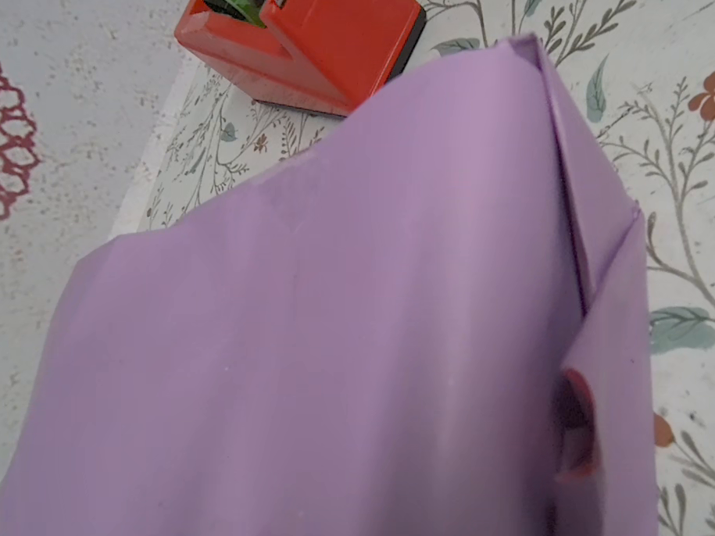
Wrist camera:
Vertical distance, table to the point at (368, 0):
3.3 cm
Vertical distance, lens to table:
14.0 cm
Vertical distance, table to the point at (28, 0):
12.7 cm
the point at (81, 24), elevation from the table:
8.7 cm
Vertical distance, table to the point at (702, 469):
0.0 cm
